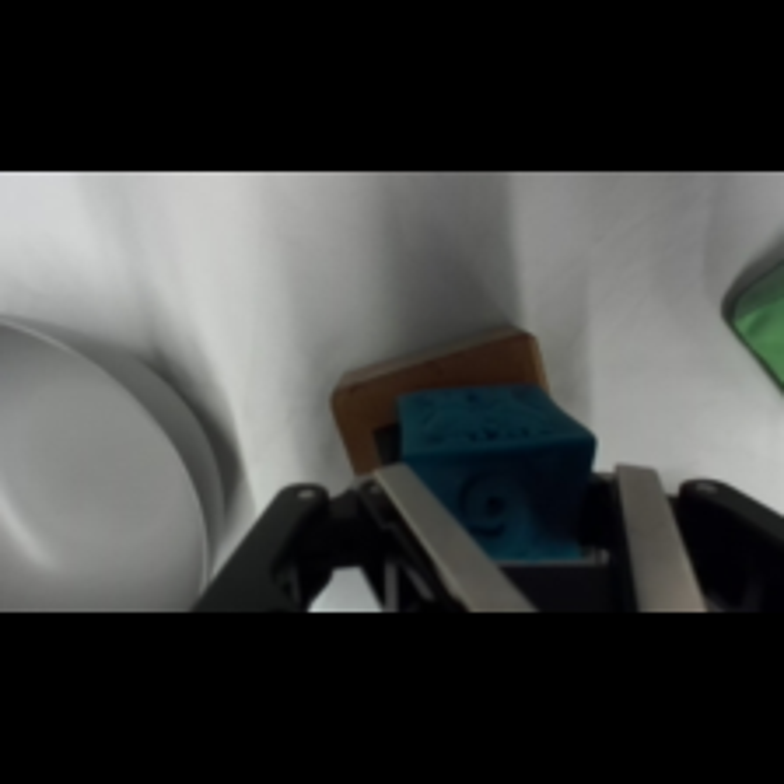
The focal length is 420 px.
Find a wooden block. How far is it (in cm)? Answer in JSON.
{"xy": [362, 400], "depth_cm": 17.4}
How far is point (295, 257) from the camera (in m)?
0.199
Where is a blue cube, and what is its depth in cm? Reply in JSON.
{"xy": [516, 470], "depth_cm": 12.2}
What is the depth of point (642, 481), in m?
0.106
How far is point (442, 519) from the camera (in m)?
0.092
